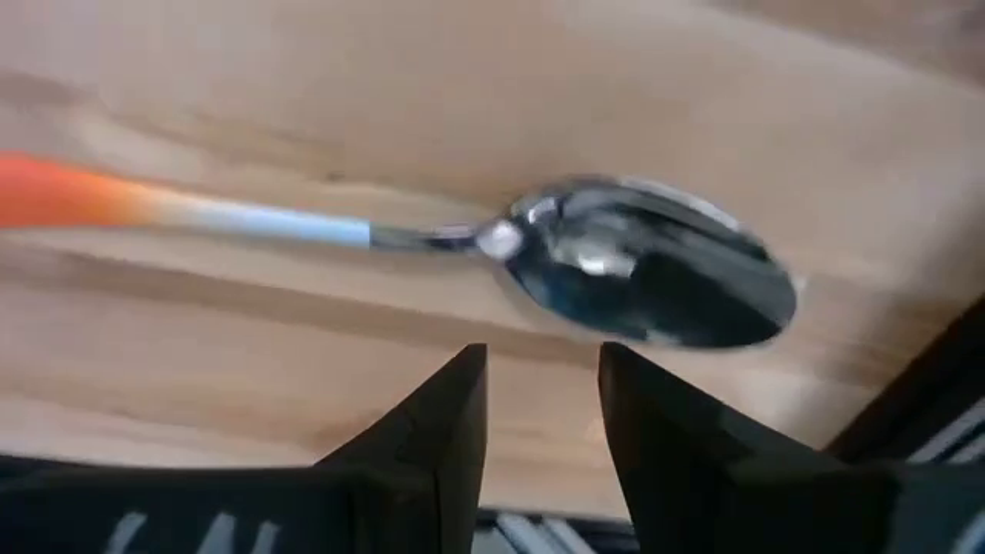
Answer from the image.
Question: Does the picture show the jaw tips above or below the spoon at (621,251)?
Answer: below

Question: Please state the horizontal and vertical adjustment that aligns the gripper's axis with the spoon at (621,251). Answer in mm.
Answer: right by 17, then up by 20

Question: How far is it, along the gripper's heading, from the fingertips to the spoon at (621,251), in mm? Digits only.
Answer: 16

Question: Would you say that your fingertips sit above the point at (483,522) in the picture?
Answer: yes

